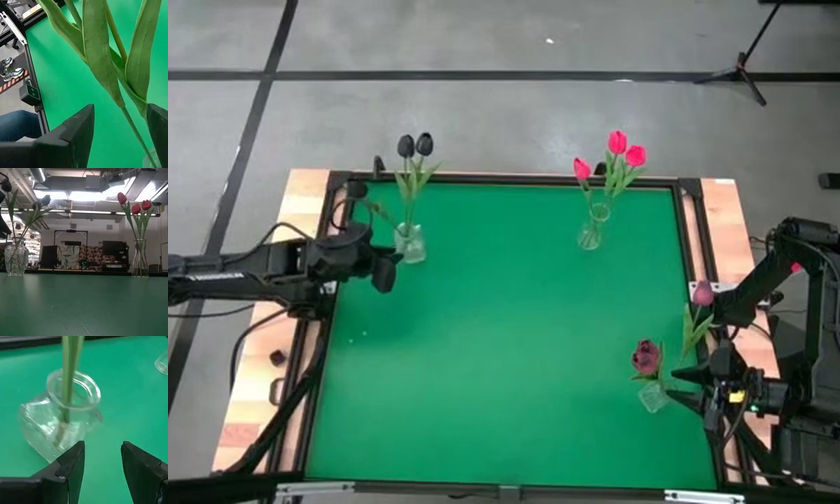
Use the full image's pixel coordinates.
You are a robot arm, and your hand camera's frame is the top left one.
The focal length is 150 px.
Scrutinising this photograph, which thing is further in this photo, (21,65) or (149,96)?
(21,65)

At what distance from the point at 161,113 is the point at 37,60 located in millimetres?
583

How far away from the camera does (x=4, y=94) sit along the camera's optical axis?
2356 mm

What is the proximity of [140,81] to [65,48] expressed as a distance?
1.584 ft

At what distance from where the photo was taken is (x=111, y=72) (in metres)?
0.11

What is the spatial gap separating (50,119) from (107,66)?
364 mm

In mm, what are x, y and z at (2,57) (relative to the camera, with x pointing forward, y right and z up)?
(2984, -1449, 482)

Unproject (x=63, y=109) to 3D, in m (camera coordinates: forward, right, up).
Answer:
(0.433, -0.055, -0.070)

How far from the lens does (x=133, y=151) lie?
283 mm

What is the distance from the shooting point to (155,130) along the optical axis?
90mm

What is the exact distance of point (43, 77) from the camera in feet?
1.80

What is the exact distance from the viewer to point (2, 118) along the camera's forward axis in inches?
36.13

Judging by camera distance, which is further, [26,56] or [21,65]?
[21,65]

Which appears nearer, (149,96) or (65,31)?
(65,31)

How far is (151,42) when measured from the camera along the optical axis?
0.10 meters

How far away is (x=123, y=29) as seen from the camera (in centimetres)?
47.0

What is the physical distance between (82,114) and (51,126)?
363 mm
